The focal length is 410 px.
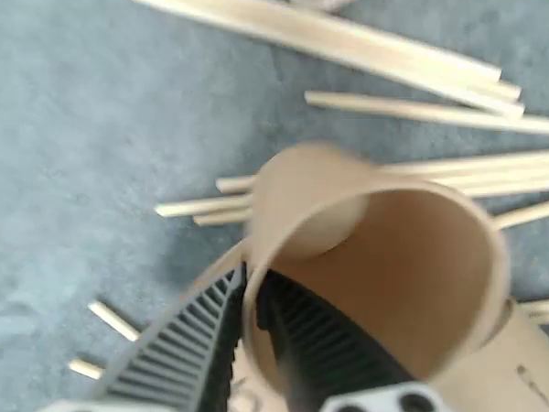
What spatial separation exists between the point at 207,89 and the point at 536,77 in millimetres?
153

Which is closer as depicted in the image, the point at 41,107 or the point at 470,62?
the point at 470,62

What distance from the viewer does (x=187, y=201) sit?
0.717 feet

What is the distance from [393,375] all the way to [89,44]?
0.701ft

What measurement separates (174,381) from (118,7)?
7.67 inches

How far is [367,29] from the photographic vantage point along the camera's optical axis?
18.9 cm

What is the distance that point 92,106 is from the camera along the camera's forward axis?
0.722ft

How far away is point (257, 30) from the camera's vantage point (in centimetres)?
19.8

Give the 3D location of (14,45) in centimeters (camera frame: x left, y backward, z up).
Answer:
(13.9, -22.3, 8.6)

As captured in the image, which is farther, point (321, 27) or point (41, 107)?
point (41, 107)

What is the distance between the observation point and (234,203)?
214 millimetres

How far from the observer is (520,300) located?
0.197m

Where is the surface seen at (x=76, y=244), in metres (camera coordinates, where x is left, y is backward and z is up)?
(0.110, -0.232, -0.022)

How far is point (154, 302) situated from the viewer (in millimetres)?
228

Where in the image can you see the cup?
(392, 262)

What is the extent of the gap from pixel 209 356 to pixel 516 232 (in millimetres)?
166

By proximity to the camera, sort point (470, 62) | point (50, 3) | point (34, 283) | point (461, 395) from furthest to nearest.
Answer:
point (34, 283), point (50, 3), point (470, 62), point (461, 395)

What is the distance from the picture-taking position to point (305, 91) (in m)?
0.201
